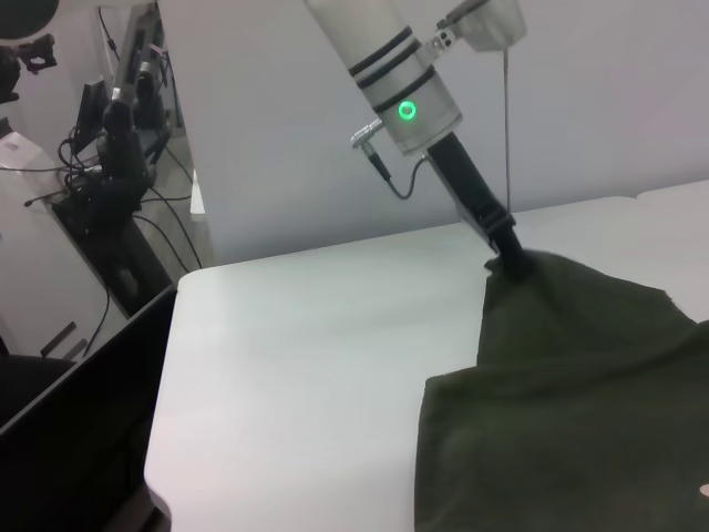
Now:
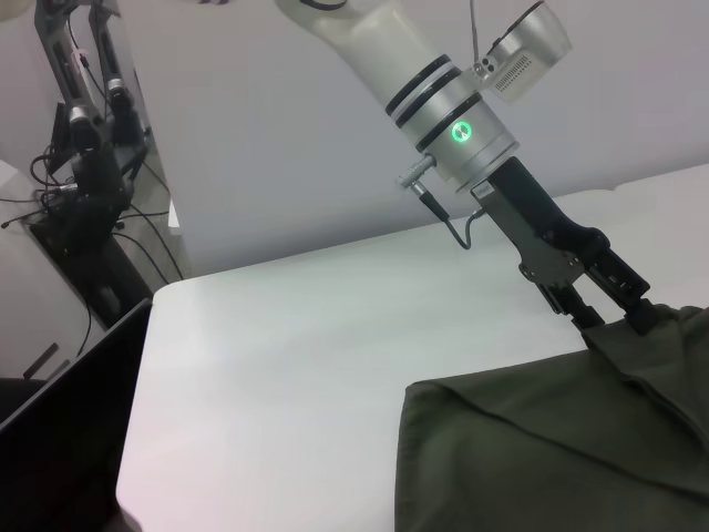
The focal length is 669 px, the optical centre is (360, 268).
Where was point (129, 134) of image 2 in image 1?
[151, 118]
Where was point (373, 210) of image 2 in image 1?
[396, 205]
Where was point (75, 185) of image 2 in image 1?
[100, 167]
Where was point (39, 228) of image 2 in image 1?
[61, 208]
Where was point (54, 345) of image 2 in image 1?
[72, 324]
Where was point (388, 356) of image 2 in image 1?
[409, 350]
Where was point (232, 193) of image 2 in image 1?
[258, 183]
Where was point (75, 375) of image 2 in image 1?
[102, 355]
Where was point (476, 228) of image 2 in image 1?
hidden
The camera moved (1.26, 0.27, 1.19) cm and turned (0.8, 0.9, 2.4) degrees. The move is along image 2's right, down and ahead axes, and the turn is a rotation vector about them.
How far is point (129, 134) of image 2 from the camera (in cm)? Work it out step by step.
Same point in image 1: (151, 118)
Lens distortion: small
Corrected for the turn = (151, 118) rotated by (-0.8, -0.9, -2.4) degrees = (134, 136)
Shift in x = 134 − 129 = 5 px, too small to triangulate
Depth by eye ≈ 215.6 cm
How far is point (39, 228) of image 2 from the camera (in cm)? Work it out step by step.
Same point in image 1: (61, 208)
Lens distortion: small
Corrected for the turn = (61, 208) rotated by (-0.8, -0.9, -2.4) degrees = (47, 230)
Shift in x = 47 − 39 = 8 px, too small to triangulate
Depth by eye ≈ 177.0 cm
